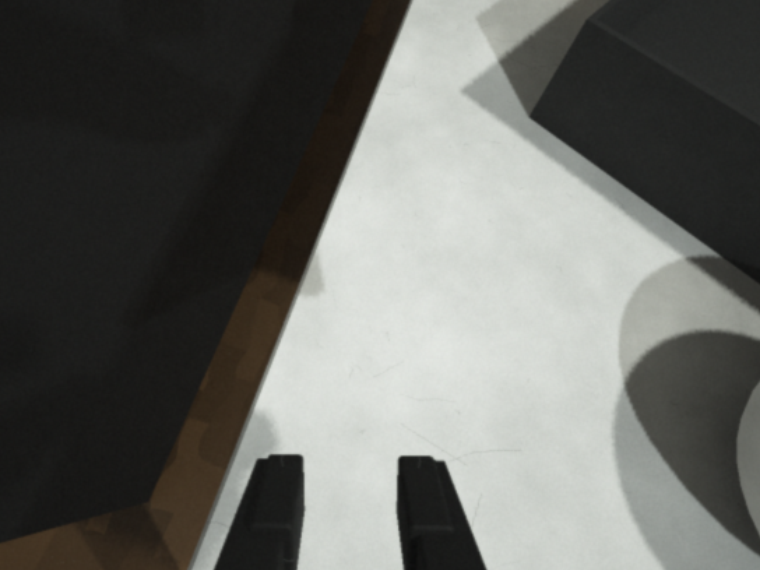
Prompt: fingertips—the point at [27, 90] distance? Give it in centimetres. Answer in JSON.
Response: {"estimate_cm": 38.1}

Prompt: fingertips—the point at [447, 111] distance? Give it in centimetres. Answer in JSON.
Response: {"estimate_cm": 21.2}

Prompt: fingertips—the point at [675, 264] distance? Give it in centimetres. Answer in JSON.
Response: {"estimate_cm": 20.5}

